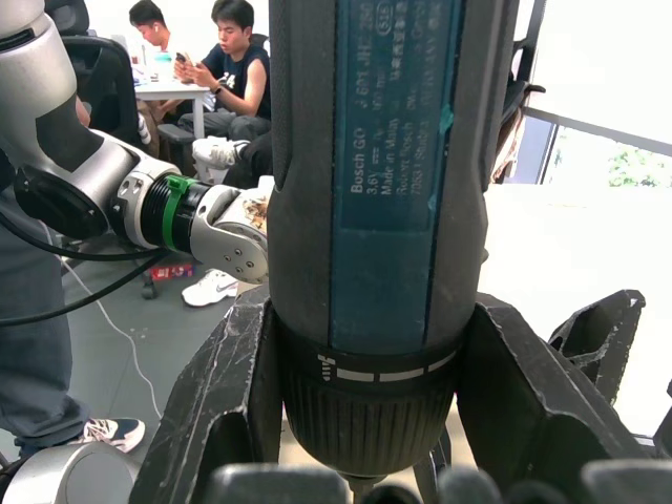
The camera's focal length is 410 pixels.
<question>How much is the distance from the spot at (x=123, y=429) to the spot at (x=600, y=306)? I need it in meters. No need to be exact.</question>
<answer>about 1.11 meters</answer>
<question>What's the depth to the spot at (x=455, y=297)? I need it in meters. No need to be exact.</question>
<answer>about 0.07 meters</answer>
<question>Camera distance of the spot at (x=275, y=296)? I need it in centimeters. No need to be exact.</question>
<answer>about 7 centimeters</answer>
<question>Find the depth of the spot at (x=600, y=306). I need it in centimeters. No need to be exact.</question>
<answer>about 12 centimeters</answer>
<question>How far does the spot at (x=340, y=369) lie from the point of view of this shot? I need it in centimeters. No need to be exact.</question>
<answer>about 7 centimeters</answer>
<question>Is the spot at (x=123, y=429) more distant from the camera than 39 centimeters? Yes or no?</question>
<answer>yes</answer>
